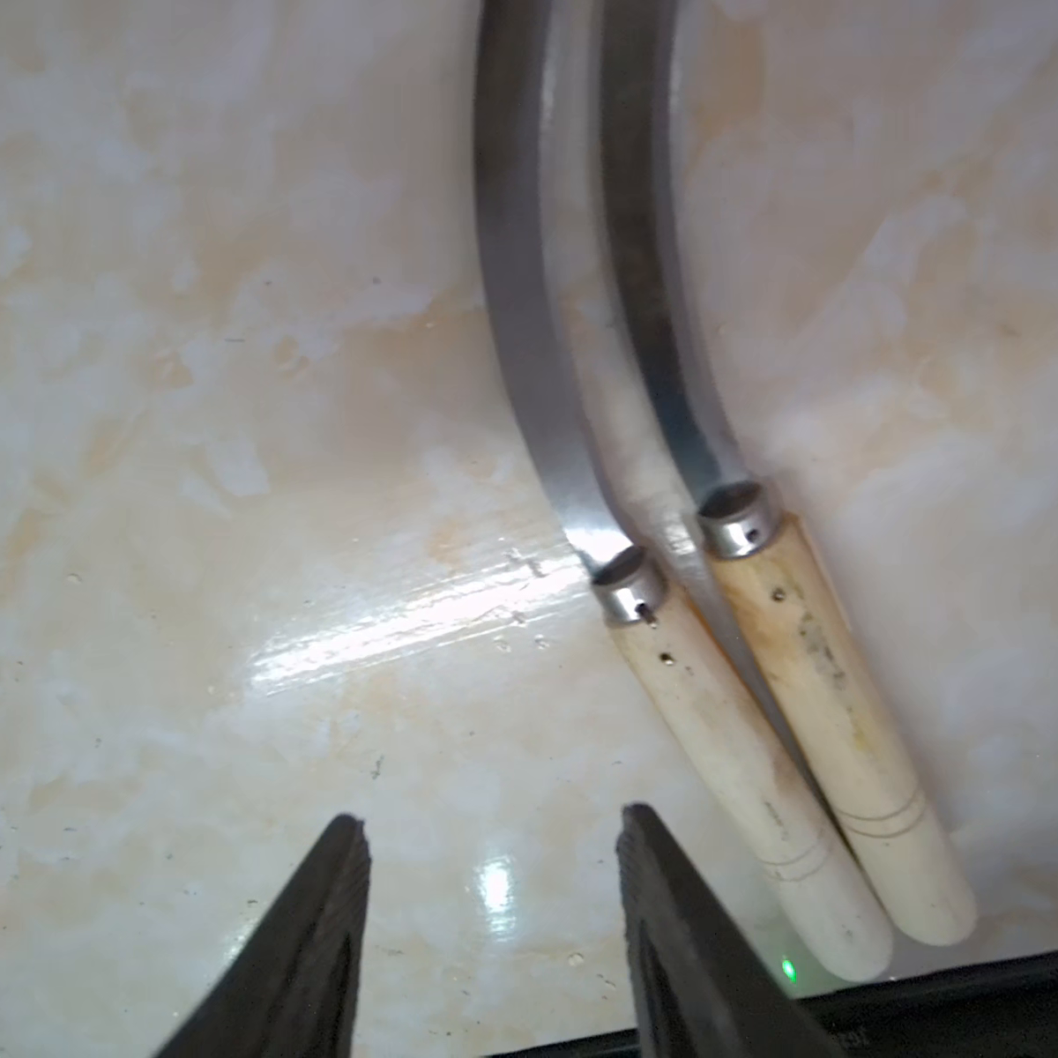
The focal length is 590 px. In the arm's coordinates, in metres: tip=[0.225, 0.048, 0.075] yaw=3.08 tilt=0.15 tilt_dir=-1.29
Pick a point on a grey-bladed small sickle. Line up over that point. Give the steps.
Grey-bladed small sickle: at (517, 49)
Spot straight below the gripper: (511, 619)
Offset right in the picture ≈ -0.002 m
Offset up in the picture ≈ 0.122 m
Picture right, in the arm's axes = (cos(yaw), sin(yaw)) = (cos(3.08), sin(3.08)) = (-0.998, 0.062)
Picture up, in the arm's axes = (-sin(yaw), cos(yaw)) = (-0.062, -0.998)
Move = offset right * picture right + offset up * picture up = -0.002 * (-0.998, 0.062) + 0.122 * (-0.062, -0.998) = (-0.006, -0.122) m
Goal = tip + move = (0.225, 0.048) + (-0.006, -0.122) = (0.219, -0.074) m
Length of the move = sqrt((-0.006)^2 + (-0.122)^2) = 0.122 m
Already lined up (within 0.02 m)? 0.122 >= 0.02, so no
